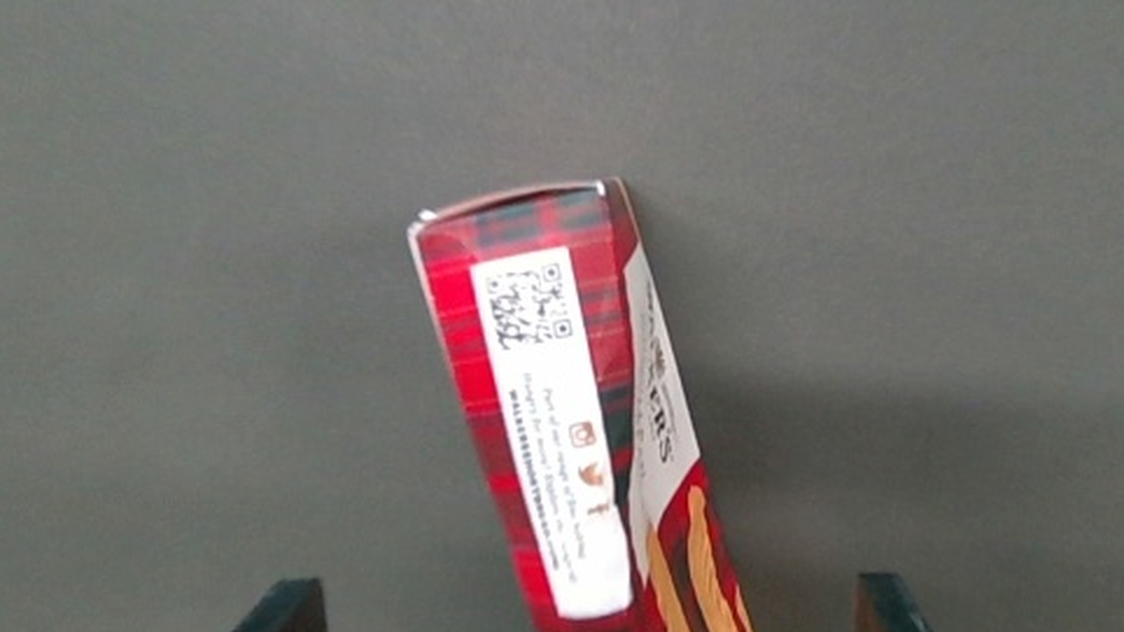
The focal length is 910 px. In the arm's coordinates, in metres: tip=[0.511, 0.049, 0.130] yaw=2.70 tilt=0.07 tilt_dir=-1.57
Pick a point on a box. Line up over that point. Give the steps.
Box: pixel (577, 467)
Going straight down, the gripper lands at: (590, 550)
Gap right in the image: about -0.002 m
Gap up in the image: about 0.017 m
Image right, in the arm's axes = (cos(yaw), sin(yaw)) = (cos(2.70), sin(2.70)) = (-0.904, 0.427)
Image up, in the arm's axes = (-sin(yaw), cos(yaw)) = (-0.427, -0.904)
Move = gap right * image right + gap up * image up = -0.002 * (-0.904, 0.427) + 0.017 * (-0.427, -0.904) = (-0.005, -0.016) m
Goal = tip + move = (0.511, 0.049) + (-0.005, -0.016) = (0.506, 0.033) m
Distance to move = sqrt((-0.005)^2 + (-0.016)^2) = 0.017 m
Lined up to begin with (within 0.02 m)? 0.017 < 0.02, so yes
